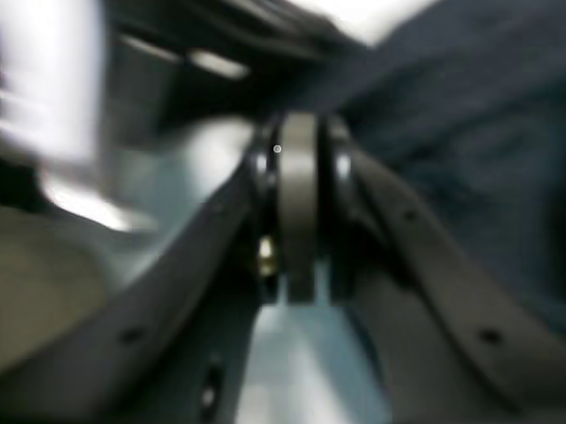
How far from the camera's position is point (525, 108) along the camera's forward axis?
160 millimetres

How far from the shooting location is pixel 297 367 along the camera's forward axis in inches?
6.83

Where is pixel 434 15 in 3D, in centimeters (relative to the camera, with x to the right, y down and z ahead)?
(6.1, -7.8, 17.0)

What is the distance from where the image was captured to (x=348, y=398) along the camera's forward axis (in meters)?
0.17

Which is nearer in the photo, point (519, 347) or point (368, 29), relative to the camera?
point (519, 347)

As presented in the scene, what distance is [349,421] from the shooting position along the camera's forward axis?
0.545 ft

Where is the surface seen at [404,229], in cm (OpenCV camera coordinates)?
(2.1, 0.3, 7.7)

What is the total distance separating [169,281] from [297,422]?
0.409 feet

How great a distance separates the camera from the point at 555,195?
154 millimetres

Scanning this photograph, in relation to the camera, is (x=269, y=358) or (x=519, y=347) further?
(x=269, y=358)

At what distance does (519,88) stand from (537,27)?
2.6 centimetres

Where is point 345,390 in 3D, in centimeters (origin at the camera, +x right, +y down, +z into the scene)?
(2.4, 6.5, 16.7)

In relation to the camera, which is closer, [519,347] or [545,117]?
[519,347]

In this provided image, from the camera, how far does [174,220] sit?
7.77 inches

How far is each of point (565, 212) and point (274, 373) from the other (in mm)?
123

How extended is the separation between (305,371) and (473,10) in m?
0.15

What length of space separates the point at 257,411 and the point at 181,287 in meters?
0.13

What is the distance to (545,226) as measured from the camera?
15.2cm

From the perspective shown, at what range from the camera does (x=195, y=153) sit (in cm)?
19.6

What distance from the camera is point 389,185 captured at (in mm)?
89

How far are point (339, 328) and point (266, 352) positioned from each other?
3.0 cm
